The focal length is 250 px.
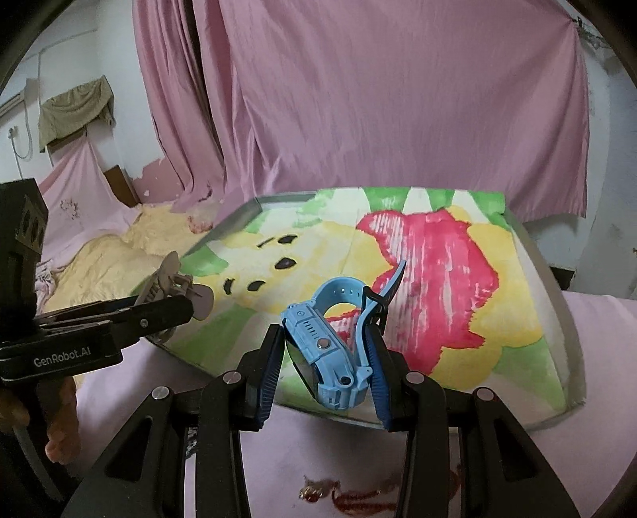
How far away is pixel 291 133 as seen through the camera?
79.4 centimetres

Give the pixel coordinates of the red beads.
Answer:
[350,496]

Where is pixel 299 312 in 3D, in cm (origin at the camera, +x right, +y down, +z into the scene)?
(-1.1, 2.2, 12.0)

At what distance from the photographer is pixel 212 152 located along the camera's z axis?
1.169 meters

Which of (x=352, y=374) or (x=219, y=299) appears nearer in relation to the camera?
(x=352, y=374)

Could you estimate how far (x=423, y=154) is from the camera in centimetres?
73.7

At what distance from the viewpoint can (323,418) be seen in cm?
12.9

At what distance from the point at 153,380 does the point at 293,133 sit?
86.5 cm

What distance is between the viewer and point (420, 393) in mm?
66

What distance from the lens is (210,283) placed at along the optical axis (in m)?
0.245

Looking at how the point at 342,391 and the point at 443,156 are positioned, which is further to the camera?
the point at 443,156

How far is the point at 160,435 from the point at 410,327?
164mm

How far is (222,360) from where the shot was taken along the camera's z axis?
17.1cm

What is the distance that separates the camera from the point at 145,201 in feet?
6.156

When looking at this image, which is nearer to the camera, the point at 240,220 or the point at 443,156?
the point at 240,220

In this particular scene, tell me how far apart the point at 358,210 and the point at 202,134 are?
126.6 cm

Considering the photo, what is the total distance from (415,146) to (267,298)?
2.553 ft

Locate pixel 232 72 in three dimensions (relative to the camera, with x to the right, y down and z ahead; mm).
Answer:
(-363, -804, 717)
